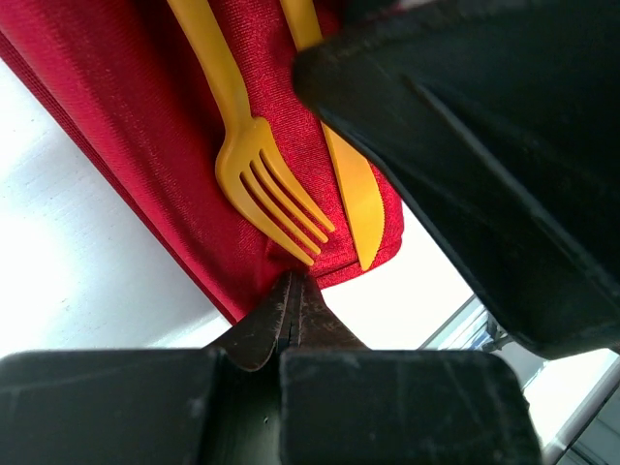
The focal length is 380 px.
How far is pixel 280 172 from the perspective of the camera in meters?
0.114

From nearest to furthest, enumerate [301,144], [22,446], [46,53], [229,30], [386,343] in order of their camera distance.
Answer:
[22,446]
[46,53]
[229,30]
[301,144]
[386,343]

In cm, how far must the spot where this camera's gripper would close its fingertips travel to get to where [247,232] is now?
3.7

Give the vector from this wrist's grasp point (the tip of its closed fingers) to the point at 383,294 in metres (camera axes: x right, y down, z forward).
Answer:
(0.045, 0.016, 0.064)

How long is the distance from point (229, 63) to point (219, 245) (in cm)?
5.0

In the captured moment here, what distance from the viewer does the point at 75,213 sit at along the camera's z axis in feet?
0.314

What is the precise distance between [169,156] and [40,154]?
0.094 ft

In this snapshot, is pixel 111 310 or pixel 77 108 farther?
pixel 111 310

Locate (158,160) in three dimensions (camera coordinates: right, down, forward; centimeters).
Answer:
(-3.5, -1.8, 8.6)

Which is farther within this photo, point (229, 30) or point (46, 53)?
point (229, 30)

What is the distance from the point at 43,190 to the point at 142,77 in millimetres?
38

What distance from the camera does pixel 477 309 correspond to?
1.065 ft

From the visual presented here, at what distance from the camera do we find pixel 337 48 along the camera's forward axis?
7.0 centimetres

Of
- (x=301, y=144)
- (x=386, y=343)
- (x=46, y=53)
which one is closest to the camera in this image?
(x=46, y=53)

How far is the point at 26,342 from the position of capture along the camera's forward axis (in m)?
0.104

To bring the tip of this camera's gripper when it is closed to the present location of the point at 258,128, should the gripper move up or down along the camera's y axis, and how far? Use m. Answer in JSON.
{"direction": "up", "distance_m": 0.046}

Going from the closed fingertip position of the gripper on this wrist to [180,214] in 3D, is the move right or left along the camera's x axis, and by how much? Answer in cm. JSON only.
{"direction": "left", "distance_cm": 2.8}

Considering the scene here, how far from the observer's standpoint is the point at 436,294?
0.843 ft

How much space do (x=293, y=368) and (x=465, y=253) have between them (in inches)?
1.93

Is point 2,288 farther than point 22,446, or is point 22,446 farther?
point 2,288

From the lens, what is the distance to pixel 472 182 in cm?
6.6

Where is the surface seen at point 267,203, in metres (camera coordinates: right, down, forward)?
(-0.014, -0.010, 0.115)

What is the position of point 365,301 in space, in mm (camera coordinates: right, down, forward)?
(29, 35, 205)

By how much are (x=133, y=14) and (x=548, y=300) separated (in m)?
0.092

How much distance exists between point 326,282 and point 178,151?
0.284ft

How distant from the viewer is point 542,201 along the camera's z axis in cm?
5.6

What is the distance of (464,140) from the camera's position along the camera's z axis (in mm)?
61
